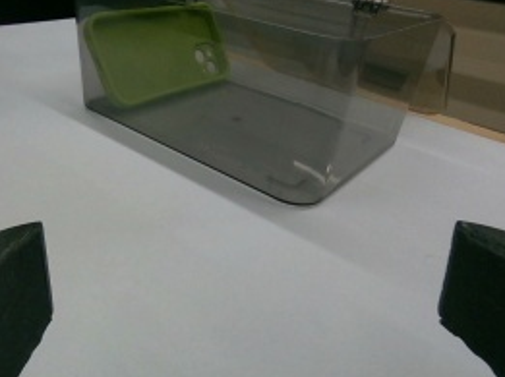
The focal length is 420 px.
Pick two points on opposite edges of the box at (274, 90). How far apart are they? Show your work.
Actual span ≈ 25.0 cm
Opposite edges: (82, 56), (406, 114)
Apparent span = sqrt((406 - 82)^2 + (114 - 56)^2) = 329 px
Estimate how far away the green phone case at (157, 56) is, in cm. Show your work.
Actual span ≈ 5.6 cm
Opposite edges: (143, 8), (169, 95)
Apparent span = sqrt((169 - 143)^2 + (95 - 8)^2) = 91 px
Depth = focal length * actual span / apparent span = 420 * 5.6 / 91 = 25.8 cm
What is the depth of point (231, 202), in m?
0.256
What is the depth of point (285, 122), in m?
0.231
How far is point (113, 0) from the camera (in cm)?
28.1
